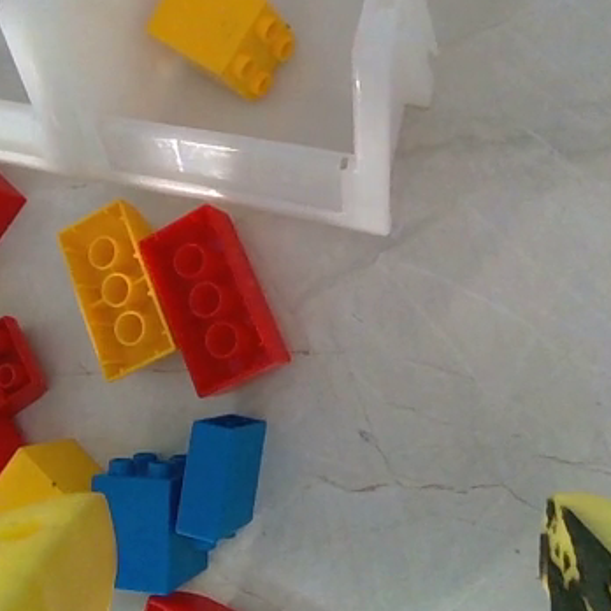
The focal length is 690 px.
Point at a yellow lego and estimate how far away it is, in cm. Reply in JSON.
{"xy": [211, 20], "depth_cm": 24.8}
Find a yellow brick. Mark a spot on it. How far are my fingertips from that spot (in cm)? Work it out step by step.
Where the fingertips would meet: pixel (325, 529), depth ~ 9.3 cm
Yellow brick: pixel (118, 302), depth ~ 26.5 cm
Forward = object depth - fingertip depth = 26.5 - 9.3 = 17.2 cm
Right of the fingertips ~ -7.7 cm
Down from the fingertips ~ -2.2 cm
Distance = sqrt(forward**2 + right**2 + down**2) = sqrt(17.2**2 + (-7.7)**2 + (-2.2)**2) = 19.0 cm
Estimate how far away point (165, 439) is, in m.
0.273
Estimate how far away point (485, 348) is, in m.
0.241
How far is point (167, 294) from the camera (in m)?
0.255
